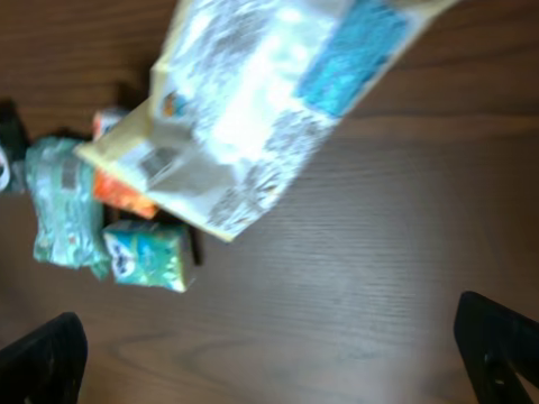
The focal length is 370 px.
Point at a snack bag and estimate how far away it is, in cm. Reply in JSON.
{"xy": [147, 246], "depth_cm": 28.8}
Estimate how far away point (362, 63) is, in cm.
18.6
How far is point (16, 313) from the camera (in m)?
0.43
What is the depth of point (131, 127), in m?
0.22
